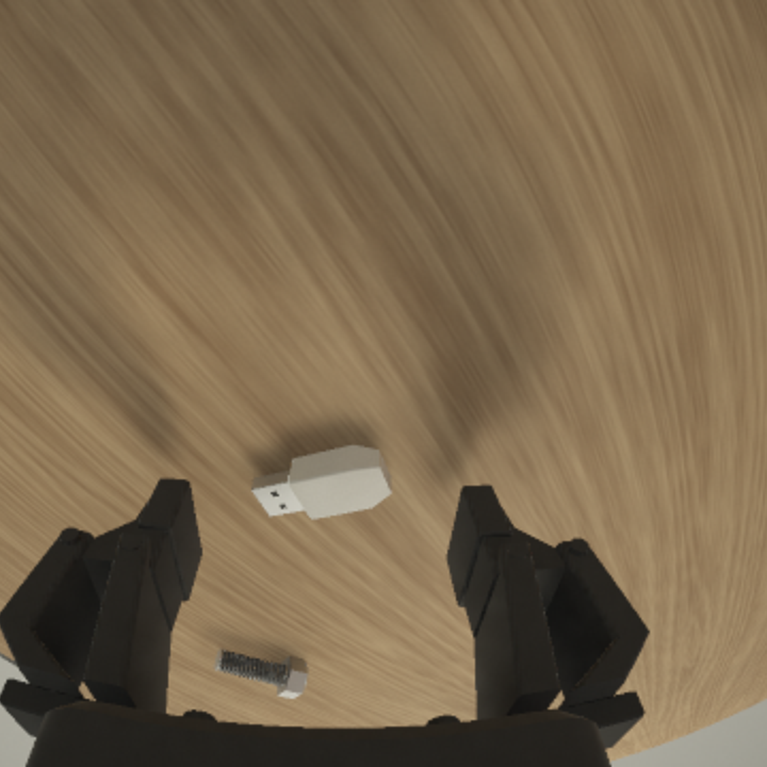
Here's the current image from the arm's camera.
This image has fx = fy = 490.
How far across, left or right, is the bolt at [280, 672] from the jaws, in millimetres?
23 millimetres to the left
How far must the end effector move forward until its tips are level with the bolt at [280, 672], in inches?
1.2 inches
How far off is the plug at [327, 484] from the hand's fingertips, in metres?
0.011 metres
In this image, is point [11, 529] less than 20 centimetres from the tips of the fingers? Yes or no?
yes
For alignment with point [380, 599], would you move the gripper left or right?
right
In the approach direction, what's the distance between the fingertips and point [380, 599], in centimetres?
2.6 centimetres
